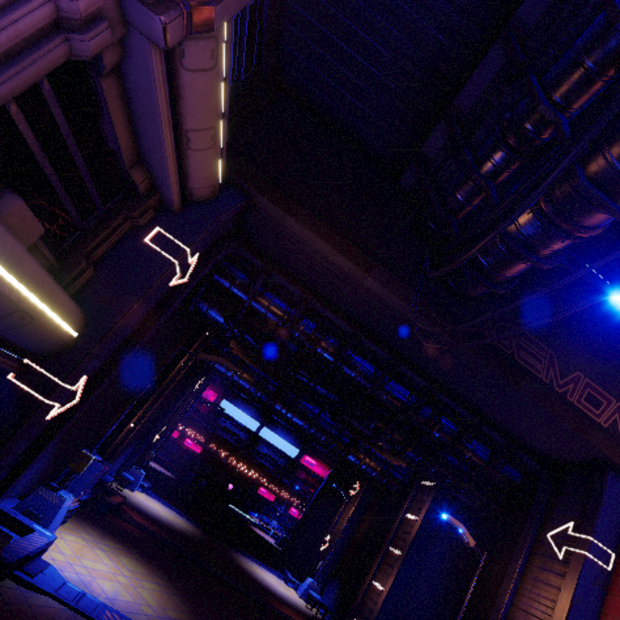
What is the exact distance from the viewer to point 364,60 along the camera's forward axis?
400 inches

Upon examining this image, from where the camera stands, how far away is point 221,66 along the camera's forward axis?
24.1ft

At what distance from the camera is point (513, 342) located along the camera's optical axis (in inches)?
437

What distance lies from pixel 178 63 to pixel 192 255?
5.23 metres

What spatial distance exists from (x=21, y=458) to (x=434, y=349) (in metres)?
10.5

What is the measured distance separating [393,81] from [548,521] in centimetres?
1314

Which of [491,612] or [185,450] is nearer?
[491,612]

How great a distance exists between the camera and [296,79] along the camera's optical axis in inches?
464

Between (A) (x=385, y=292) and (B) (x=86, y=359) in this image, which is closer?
(B) (x=86, y=359)

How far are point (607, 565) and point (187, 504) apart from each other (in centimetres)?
2689

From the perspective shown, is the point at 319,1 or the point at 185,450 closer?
the point at 319,1

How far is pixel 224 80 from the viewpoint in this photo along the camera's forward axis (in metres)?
7.83

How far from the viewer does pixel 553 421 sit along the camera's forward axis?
35.3 ft

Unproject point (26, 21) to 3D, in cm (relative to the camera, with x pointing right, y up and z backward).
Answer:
(-303, 310, -509)

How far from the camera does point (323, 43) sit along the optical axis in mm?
10476

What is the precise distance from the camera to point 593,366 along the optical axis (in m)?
11.6

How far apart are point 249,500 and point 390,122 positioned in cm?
5422

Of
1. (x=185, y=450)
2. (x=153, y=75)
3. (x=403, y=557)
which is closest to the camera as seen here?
(x=153, y=75)

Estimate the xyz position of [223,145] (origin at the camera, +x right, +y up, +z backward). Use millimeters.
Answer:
(-1785, 3443, -9386)

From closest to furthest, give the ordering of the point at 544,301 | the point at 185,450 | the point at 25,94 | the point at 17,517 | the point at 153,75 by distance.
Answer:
the point at 25,94, the point at 153,75, the point at 17,517, the point at 544,301, the point at 185,450

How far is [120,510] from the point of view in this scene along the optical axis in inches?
654

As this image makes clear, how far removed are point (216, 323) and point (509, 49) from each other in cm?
1141

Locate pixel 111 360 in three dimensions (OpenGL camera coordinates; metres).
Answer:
(-4.95, -1.33, -11.04)
